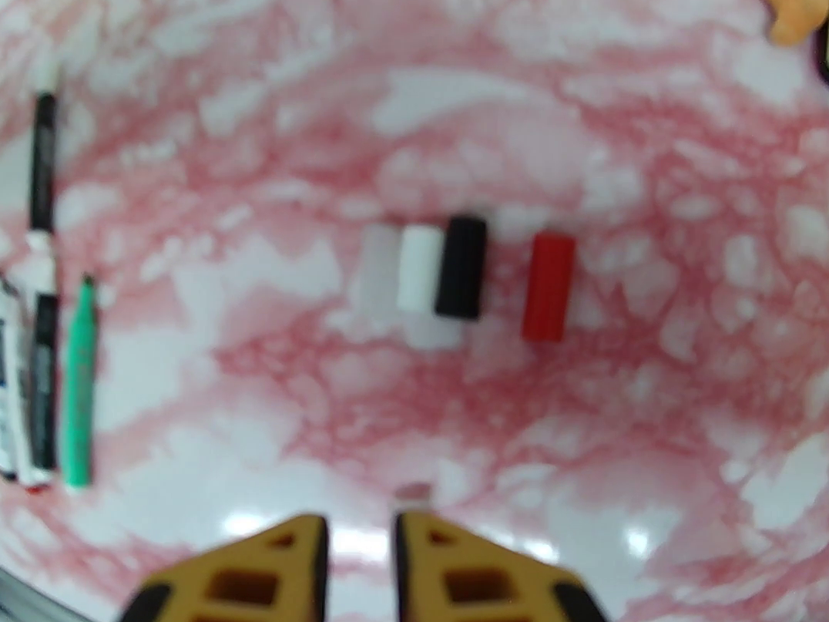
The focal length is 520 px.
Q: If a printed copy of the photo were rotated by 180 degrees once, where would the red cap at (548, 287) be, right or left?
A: Left.
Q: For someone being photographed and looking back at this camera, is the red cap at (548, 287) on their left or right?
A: Left.
